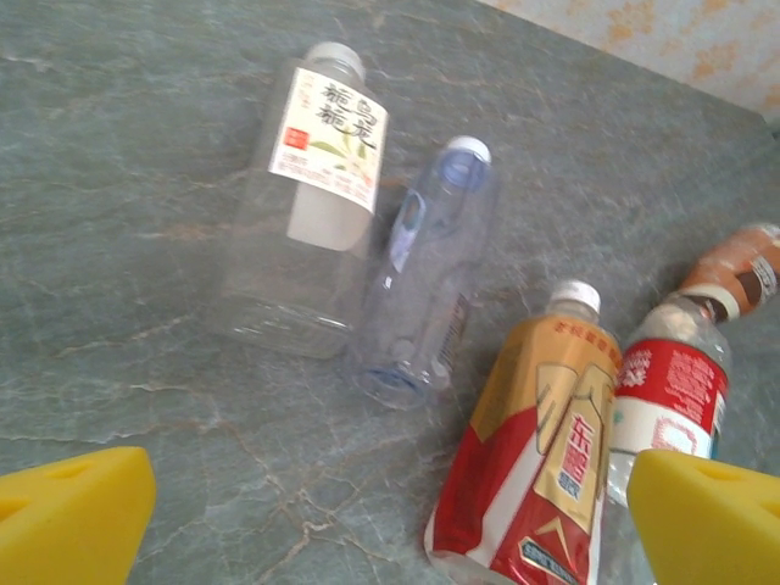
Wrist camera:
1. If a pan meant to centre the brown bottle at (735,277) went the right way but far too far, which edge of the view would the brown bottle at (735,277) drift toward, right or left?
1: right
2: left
2
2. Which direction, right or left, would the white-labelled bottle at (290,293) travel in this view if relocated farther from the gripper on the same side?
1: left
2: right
1
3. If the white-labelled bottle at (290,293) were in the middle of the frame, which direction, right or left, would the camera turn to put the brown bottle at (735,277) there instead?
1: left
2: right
2
